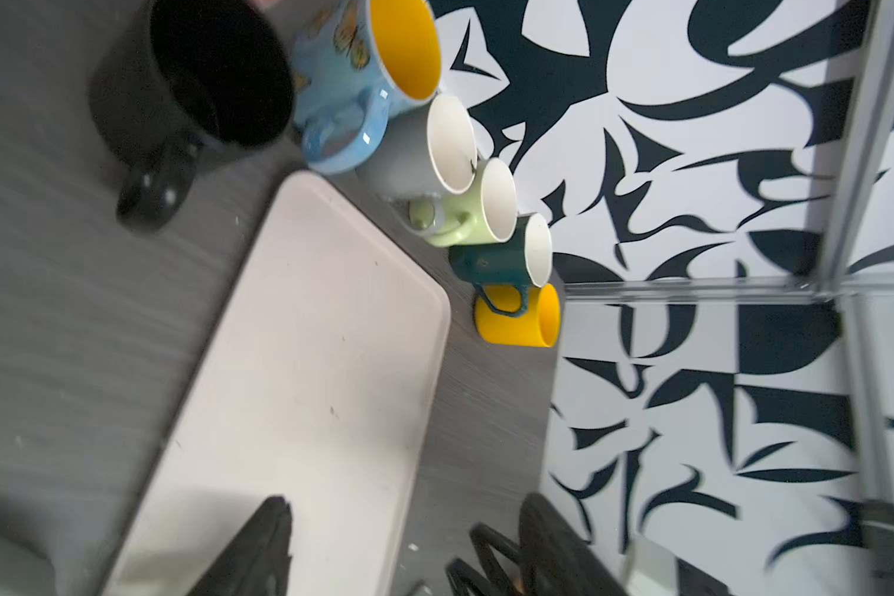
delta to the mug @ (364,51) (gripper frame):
left by 0.8 inches, up by 4.1 inches, forward by 9.4 inches
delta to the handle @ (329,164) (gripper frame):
left by 2.0 inches, up by 1.4 inches, forward by 9.7 inches
